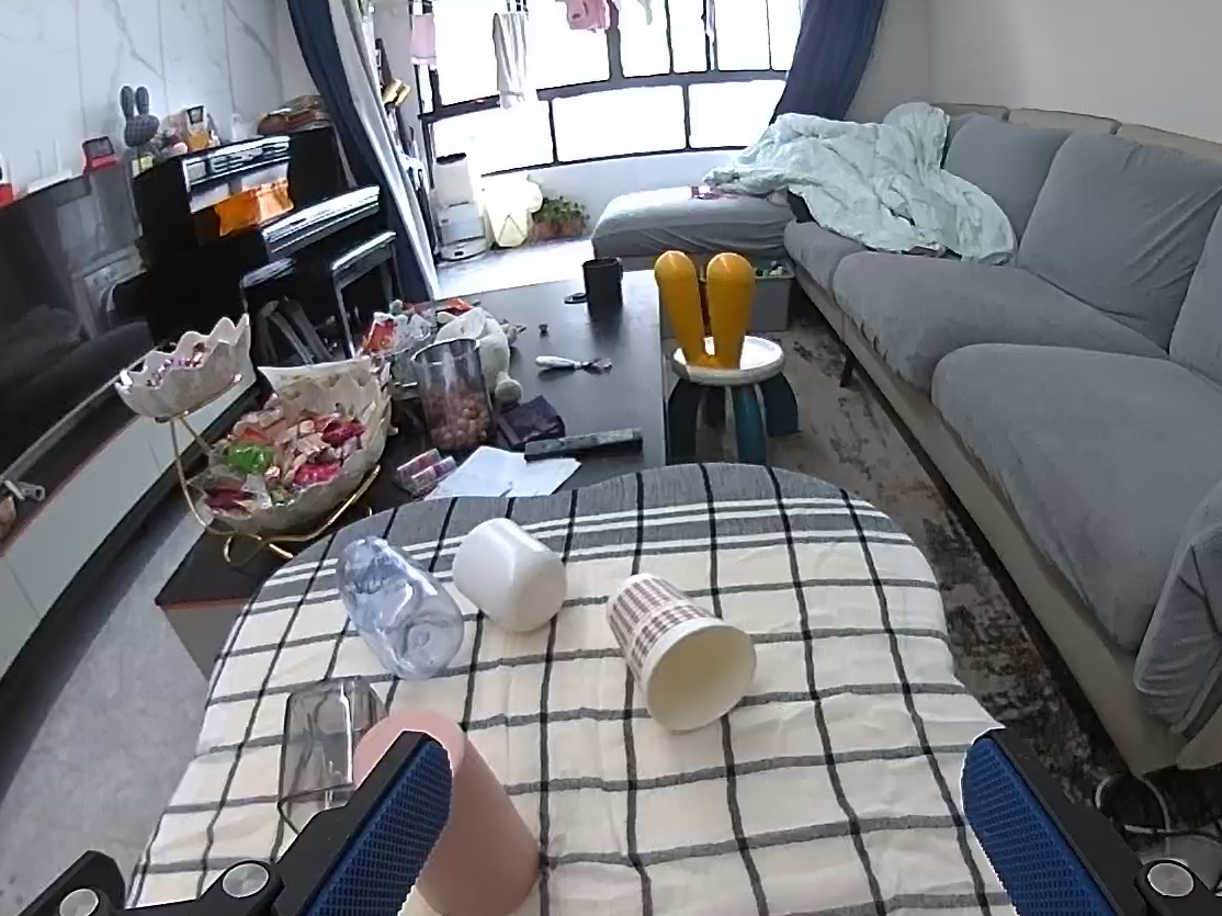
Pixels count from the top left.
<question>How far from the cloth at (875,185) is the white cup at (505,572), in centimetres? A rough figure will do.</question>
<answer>About 213 centimetres, straight-line.</answer>
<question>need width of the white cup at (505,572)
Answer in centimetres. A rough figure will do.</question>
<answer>Somewhere near 8 centimetres.</answer>
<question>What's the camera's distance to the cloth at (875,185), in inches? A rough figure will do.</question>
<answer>About 79 inches from the camera.</answer>
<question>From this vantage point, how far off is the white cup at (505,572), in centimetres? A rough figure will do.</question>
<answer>About 45 centimetres from the camera.</answer>
